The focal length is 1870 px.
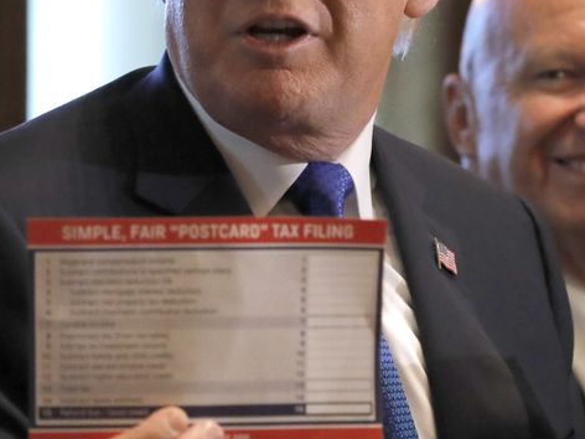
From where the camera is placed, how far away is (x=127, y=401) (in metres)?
1.77

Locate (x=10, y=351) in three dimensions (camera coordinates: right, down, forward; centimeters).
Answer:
(-32, 15, 211)

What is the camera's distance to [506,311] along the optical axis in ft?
8.65

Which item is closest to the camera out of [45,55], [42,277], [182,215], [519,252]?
[42,277]

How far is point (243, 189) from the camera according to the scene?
2.43 m

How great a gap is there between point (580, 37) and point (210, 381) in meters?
1.86

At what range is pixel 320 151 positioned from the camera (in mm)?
2473

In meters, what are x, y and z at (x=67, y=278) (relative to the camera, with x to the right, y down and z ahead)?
(-0.21, 0.05, 1.74)

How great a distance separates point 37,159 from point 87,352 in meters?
0.58

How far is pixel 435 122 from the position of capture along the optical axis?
5557mm

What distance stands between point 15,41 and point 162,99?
2162 millimetres

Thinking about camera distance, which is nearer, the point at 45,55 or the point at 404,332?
the point at 404,332

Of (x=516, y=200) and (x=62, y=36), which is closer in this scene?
(x=516, y=200)

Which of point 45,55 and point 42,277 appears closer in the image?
point 42,277

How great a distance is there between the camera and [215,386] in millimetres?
1778

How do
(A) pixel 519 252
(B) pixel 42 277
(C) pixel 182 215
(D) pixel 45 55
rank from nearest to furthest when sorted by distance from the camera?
(B) pixel 42 277 → (C) pixel 182 215 → (A) pixel 519 252 → (D) pixel 45 55

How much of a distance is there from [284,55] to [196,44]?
119 mm

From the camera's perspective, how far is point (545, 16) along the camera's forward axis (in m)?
3.49

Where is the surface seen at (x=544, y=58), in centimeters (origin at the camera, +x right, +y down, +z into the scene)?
(47, -30, 349)

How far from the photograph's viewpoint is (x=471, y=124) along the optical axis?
364cm

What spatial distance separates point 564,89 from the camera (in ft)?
11.4

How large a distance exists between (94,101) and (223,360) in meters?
0.78

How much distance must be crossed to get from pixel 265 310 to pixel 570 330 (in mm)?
1072
